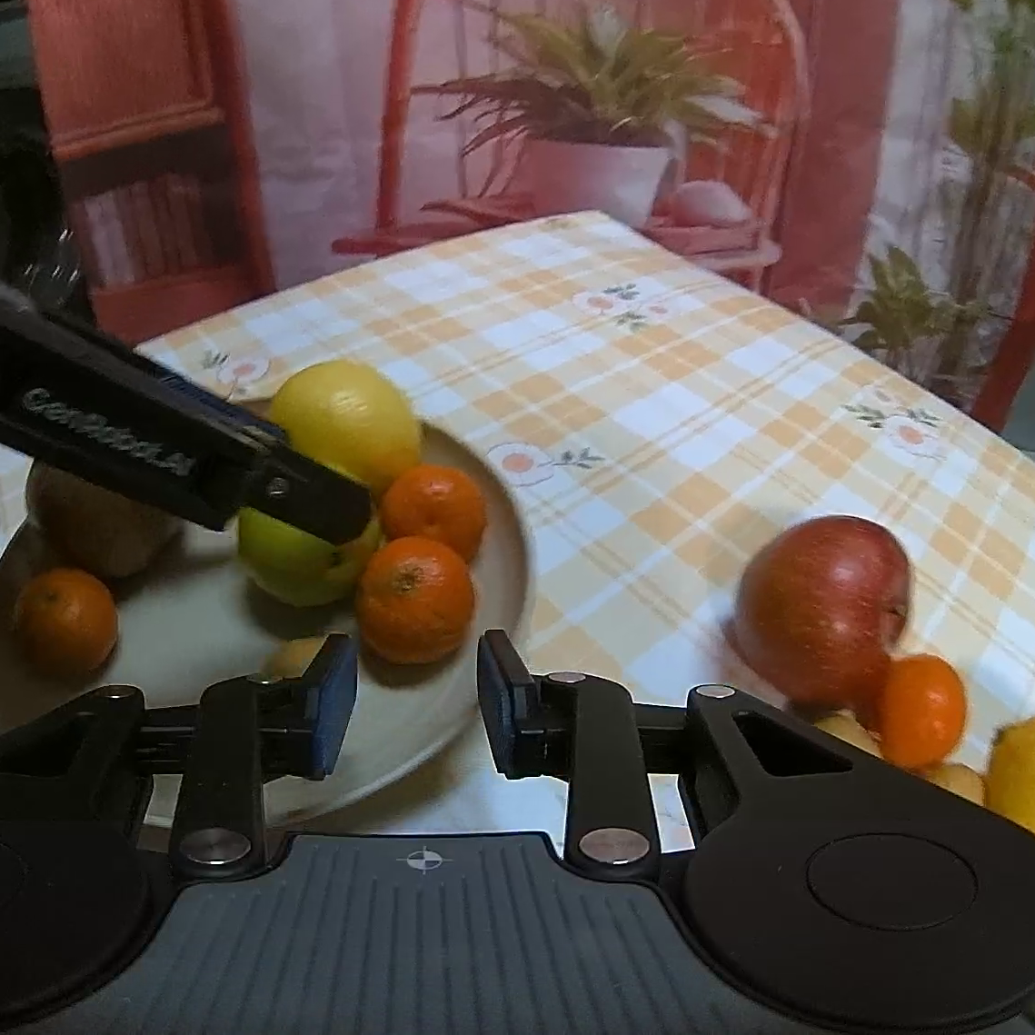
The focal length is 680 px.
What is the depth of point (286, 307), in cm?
42.8
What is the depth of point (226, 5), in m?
0.46
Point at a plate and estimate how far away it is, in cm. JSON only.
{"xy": [197, 622], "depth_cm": 23.1}
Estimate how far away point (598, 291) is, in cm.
43.2
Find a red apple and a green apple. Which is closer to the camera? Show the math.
Red apple: pixel (822, 602), depth ~ 16.7 cm
Green apple: pixel (308, 573), depth ~ 20.8 cm
Compare the depths: 16.7 < 20.8
Answer: red apple
